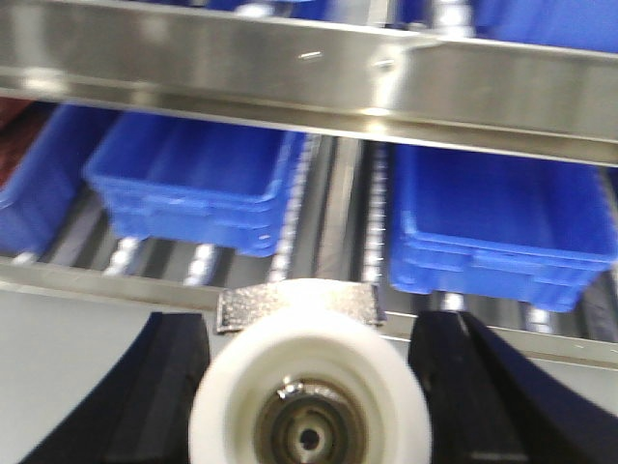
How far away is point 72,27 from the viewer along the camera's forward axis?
1.246 ft

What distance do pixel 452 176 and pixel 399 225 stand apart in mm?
238

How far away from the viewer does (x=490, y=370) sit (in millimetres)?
93

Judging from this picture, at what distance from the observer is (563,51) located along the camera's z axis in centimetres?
34.7

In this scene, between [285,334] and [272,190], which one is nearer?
[285,334]

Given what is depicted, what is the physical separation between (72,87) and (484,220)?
74.9cm

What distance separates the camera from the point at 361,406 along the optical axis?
0.315 feet

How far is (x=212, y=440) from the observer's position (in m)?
0.085

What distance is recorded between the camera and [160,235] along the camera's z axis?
900mm

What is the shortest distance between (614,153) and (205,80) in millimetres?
340

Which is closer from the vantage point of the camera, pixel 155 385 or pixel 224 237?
pixel 155 385

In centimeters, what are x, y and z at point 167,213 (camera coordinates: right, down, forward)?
(-24.6, -0.6, 82.0)

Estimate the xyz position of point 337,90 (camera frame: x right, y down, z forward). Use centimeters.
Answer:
(2.3, -10.6, 39.8)

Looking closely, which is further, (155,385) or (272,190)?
(272,190)

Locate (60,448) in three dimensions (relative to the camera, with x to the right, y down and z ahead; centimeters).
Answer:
(-3.6, 3.4, 7.0)

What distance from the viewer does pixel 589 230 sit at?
79.5 cm

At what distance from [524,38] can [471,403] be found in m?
0.342

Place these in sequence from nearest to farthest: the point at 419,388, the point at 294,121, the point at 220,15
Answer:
1. the point at 419,388
2. the point at 220,15
3. the point at 294,121

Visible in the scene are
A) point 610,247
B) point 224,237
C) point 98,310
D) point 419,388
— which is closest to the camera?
point 419,388

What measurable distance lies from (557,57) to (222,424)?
1.190ft

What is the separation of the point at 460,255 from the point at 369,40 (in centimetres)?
49.0

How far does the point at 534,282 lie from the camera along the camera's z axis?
0.808 m

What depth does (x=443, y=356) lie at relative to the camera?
0.097 m
